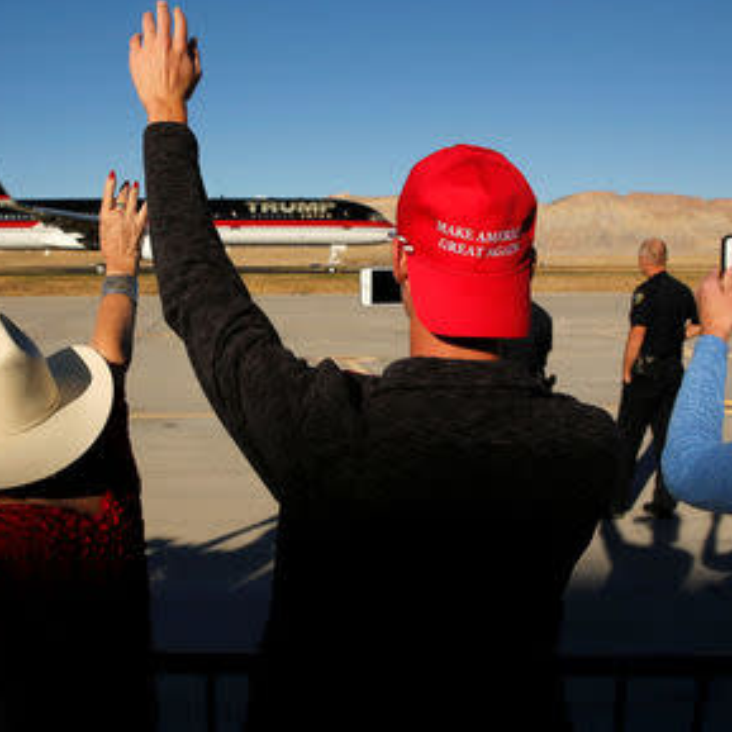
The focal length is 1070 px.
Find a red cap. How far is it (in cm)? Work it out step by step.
Position in the image: (469, 244)
Edge pixels: (457, 148), (479, 335)
Size in pixels = sqrt((479 - 457)^2 + (335 - 148)^2) = 188 px
Real size ≈ 23.7 cm
Depth = focal length * real size / size in pixels = 1070 * 23.7 / 188 = 134.9 cm
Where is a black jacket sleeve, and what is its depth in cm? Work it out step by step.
Position in the image: (221, 315)
Edge pixels: (148, 127), (290, 479)
Size in pixels = sqrt((290 - 148)^2 + (479 - 127)^2) = 380 px
Real size ≈ 48.6 cm
Depth = focal length * real size / size in pixels = 1070 * 48.6 / 380 = 136.8 cm
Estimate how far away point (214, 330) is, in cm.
136.6
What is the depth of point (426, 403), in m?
1.249
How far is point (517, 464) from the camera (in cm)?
123.6
